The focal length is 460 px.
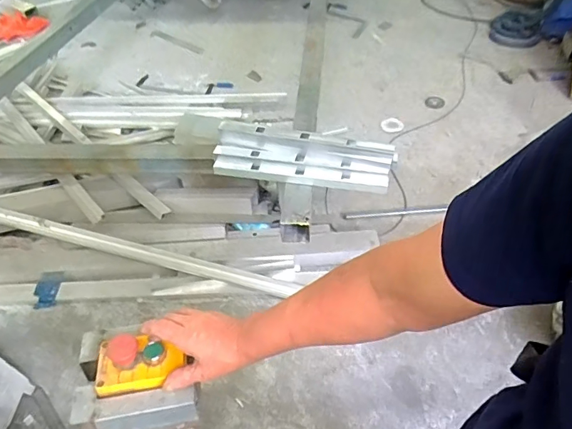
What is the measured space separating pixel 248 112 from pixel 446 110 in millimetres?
998

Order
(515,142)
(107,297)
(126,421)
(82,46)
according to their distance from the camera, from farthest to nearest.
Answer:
(82,46)
(515,142)
(107,297)
(126,421)

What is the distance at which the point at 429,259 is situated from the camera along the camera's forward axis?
36.6cm

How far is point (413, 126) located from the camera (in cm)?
223.4

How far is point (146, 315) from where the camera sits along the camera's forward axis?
154.6cm

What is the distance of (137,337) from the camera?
23.91 inches

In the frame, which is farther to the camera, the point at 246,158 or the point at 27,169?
the point at 27,169

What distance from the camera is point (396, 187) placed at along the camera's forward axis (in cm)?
188.3

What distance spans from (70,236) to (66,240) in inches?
0.88

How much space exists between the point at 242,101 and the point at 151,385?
1.858 meters

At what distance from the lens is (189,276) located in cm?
160.3

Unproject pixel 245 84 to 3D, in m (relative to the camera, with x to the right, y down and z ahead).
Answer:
(-0.222, -0.706, 2.501)

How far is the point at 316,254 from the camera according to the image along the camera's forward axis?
1.659 metres

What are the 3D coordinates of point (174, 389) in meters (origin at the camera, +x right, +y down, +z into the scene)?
(-0.140, 0.220, 0.579)

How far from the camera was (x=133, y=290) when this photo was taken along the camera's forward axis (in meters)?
1.611

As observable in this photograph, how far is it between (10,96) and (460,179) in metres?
2.109

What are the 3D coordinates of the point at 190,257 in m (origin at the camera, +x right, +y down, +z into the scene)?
(-0.335, 0.153, 1.621)

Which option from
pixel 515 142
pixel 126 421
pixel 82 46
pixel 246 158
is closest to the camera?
pixel 126 421

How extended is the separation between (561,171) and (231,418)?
129.3 cm

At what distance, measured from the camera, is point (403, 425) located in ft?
4.295

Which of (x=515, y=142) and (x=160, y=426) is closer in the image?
(x=160, y=426)

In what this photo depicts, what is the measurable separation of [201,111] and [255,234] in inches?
31.81

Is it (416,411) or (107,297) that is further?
(107,297)
